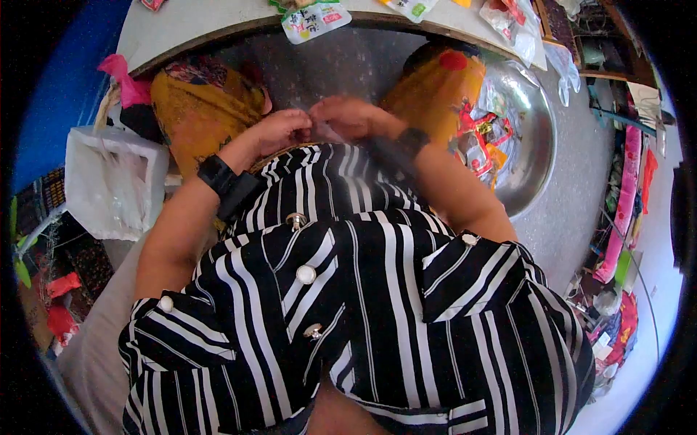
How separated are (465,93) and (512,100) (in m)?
0.790

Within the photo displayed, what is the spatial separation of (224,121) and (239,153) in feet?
0.268

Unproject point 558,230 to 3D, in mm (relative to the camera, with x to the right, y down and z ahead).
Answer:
(1484, 90, 1050)

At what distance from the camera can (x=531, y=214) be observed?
3.176 ft

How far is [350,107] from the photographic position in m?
0.305

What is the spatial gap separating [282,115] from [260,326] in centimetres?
28.5

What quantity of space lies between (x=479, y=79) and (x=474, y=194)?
8.12 inches

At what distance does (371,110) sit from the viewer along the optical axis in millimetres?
303

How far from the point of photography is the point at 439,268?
14.3cm

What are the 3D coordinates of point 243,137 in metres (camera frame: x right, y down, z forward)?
(-0.146, -0.110, 0.266)

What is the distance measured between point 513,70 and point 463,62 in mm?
639

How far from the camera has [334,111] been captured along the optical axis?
310mm

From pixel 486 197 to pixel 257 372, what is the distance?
297 mm

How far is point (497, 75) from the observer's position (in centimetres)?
61.9

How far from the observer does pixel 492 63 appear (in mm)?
582

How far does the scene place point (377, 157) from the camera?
0.950 ft

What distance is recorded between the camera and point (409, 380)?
100 mm

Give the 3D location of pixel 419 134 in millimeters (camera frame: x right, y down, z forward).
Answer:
(98, -118, 288)
